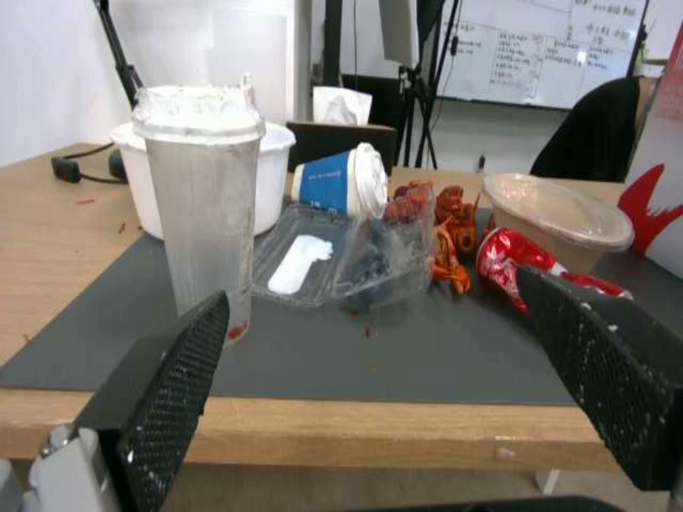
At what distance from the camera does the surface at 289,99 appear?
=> 77.0 centimeters
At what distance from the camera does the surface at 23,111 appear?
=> 75.3 centimeters
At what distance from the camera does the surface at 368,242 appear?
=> 42.6 centimeters
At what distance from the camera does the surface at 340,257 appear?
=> 39.9 centimeters
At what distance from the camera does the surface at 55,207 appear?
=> 49.2 centimeters
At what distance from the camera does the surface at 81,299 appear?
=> 32.0 centimeters
